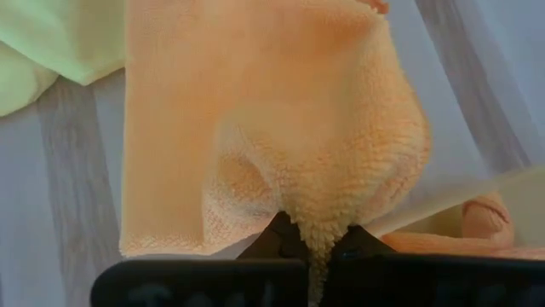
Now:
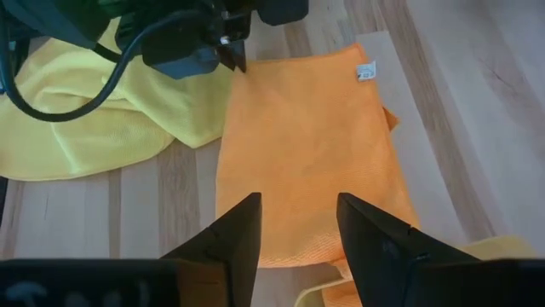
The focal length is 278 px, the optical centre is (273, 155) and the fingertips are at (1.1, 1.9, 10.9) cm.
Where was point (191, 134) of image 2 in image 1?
[75, 62]
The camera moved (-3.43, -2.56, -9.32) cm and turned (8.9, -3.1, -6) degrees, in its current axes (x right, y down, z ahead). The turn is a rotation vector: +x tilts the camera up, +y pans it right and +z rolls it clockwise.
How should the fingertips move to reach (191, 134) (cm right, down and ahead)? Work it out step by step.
Same point in image 1: (75, 62)
Lens distortion: small
With the camera's turn undone = (75, 62) rotated by (-8.9, 3.1, 6) degrees = (112, 93)
Disparity in x = 112 - 191 = -79 px
Pixels from centre = 112 - 273 = -161 px
Depth = (focal length · move right - pixels from centre · move ahead) / disparity = (278 · (-3.43) - (-161) · (-9.32)) / (-79) = (-953.54 - 1500.52) / (-79) = -2454.06 / (-79) = 31.1 cm
Right of the camera = (x - centre x) · depth / focal length = (191 - 273) · 31.1 / 278 = -9.2 cm
Down from the camera = (y - centre y) · depth / focal length = (134 - 155) · 31.1 / 278 = -2.3 cm
From the fingertips = (right, down, depth) - fingertips = (-9.2, -2.3, 31.1) - (1.1, 1.9, 10.9) = (-10.3, -4.2, 20.2) cm
Between the fingers? no
